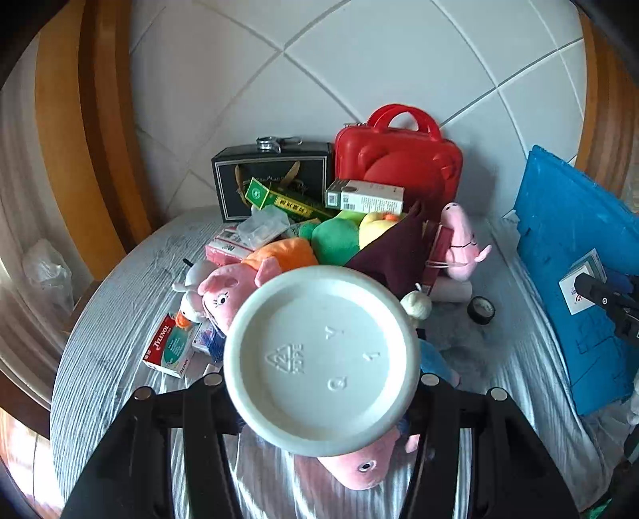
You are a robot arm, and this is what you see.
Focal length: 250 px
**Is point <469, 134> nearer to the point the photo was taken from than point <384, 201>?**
no

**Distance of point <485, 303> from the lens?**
383 millimetres

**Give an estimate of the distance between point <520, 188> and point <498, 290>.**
302 millimetres

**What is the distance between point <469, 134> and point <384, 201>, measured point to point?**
432 millimetres

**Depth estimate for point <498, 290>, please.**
425 millimetres

